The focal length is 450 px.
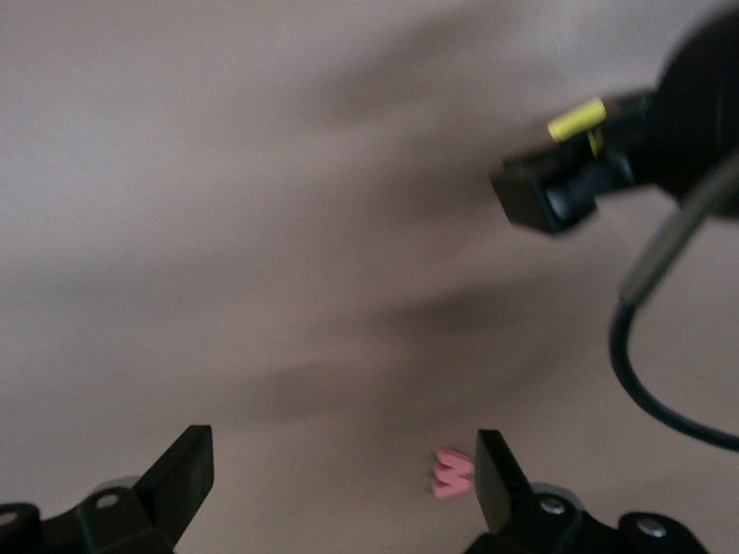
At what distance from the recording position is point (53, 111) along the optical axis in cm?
23.9

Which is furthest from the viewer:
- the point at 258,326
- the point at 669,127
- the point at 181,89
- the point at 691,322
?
the point at 691,322

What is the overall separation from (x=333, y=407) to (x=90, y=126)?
220 millimetres

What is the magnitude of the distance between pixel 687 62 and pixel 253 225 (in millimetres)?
214

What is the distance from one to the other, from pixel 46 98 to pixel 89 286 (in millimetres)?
105

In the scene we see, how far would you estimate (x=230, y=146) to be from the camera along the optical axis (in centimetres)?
25.2

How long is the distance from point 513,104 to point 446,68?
0.147ft

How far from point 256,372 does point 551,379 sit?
200mm

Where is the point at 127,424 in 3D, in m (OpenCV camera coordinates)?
(-0.159, 0.092, 0.288)

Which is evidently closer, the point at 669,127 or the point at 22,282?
the point at 669,127

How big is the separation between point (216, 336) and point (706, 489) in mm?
386

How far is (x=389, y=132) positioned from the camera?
258 mm

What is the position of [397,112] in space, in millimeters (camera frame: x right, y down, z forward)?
(14, -97, 256)

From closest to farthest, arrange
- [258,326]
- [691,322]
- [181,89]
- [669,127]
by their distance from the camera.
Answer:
[669,127] → [181,89] → [258,326] → [691,322]

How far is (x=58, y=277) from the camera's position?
10.28 inches

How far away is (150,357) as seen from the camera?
10.97 inches

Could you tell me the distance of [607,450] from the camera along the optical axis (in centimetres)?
32.9

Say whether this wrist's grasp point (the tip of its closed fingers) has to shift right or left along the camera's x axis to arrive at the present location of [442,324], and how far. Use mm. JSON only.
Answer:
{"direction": "right", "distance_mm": 56}

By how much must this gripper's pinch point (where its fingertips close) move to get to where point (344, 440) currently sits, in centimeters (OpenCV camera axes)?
(-0.9, 4.7, 14.3)

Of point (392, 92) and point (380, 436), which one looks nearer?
point (392, 92)

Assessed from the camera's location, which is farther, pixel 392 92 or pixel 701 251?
pixel 701 251

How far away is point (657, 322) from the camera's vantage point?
306 millimetres

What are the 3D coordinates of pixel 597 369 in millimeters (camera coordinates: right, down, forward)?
(157, 62, 311)

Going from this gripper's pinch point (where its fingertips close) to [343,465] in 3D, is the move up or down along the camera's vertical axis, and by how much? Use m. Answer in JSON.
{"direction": "down", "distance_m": 0.066}

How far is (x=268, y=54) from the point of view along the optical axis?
9.52 inches

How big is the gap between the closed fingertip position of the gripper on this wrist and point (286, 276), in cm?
13.5

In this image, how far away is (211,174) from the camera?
255mm
